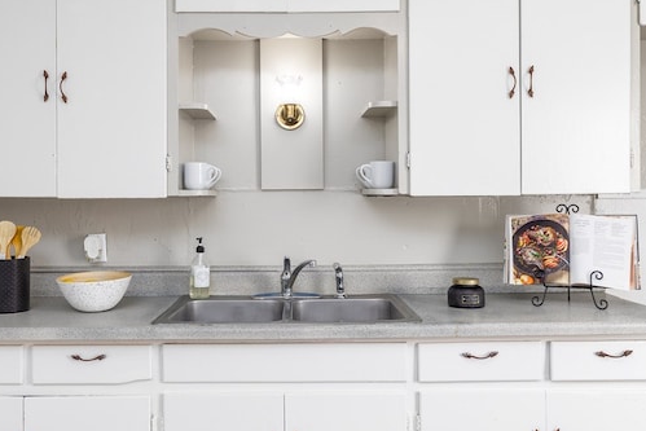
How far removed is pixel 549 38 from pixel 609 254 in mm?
821

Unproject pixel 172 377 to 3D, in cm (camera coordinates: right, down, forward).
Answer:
(-48, 52, 163)

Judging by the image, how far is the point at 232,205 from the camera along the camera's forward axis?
2206 millimetres

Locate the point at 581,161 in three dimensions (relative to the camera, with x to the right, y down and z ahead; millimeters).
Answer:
(948, -202, 1936)

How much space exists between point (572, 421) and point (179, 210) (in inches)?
64.9

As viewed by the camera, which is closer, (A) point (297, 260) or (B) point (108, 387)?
(B) point (108, 387)

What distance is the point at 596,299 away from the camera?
82.1 inches

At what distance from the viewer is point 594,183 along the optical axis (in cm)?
195

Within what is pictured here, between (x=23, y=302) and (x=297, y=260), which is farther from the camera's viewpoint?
(x=297, y=260)

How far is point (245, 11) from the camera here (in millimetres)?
1856

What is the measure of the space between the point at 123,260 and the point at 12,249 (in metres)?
0.44

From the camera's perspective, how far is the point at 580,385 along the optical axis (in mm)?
1718

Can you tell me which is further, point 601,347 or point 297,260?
point 297,260

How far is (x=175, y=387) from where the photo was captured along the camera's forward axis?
5.36ft

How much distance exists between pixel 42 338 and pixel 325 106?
140cm

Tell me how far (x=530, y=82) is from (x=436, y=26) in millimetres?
398

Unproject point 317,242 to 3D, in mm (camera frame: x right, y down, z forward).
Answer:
(-26, 117, 2234)

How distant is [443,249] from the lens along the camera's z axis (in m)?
2.27

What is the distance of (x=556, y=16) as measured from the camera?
1.91 metres

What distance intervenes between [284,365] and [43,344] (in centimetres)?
78

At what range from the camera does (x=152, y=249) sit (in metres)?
2.19
